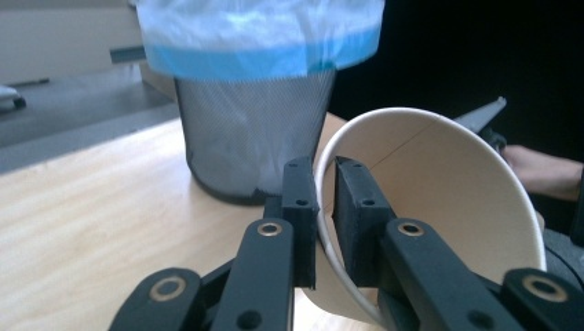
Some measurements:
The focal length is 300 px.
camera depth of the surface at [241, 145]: 35.7 cm
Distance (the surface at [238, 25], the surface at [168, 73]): 7.5 cm
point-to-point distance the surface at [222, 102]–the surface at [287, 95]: 7.1 cm
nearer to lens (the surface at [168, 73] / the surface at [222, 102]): the surface at [168, 73]
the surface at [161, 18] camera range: 24.1 cm
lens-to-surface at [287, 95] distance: 32.4 cm
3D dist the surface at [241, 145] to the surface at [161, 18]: 15.7 cm
